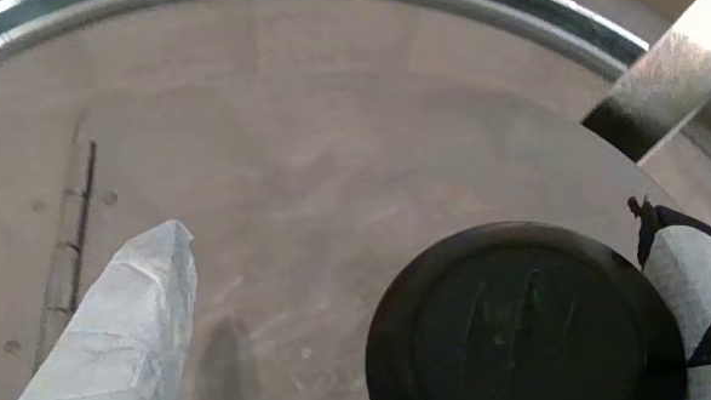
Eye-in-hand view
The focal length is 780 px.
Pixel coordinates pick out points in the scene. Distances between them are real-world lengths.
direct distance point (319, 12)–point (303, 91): 2.4 cm
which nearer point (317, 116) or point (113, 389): Point (113, 389)
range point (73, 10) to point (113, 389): 13.2 cm
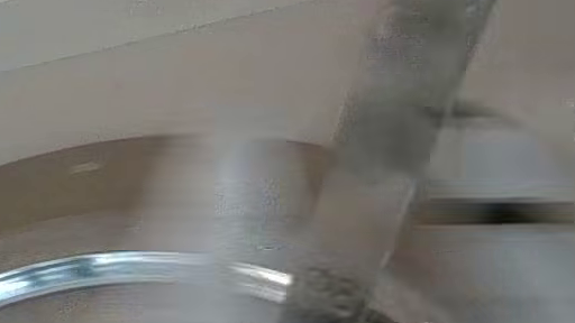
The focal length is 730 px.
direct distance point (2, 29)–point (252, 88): 8.6 cm
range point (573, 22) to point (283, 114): 10.3 cm
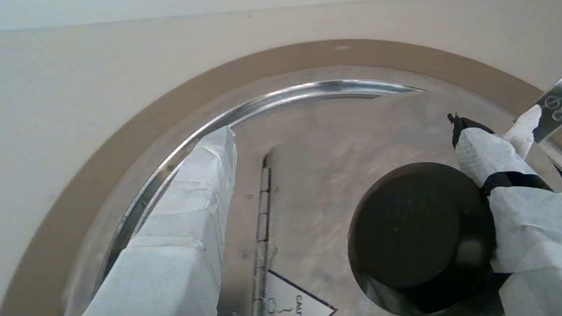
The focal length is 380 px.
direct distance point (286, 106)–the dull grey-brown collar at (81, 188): 11.0 cm
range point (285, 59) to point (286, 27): 4.3 cm
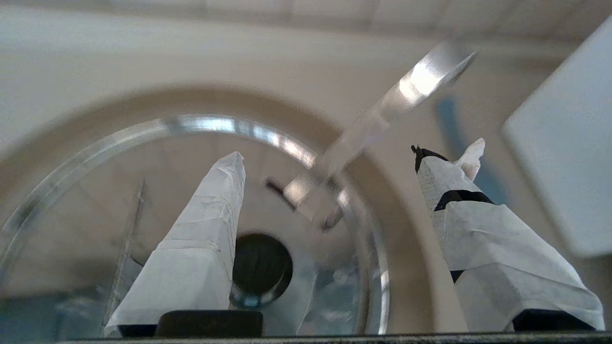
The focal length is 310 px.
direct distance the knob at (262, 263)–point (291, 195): 6.2 cm
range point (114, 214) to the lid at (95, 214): 1.2 cm
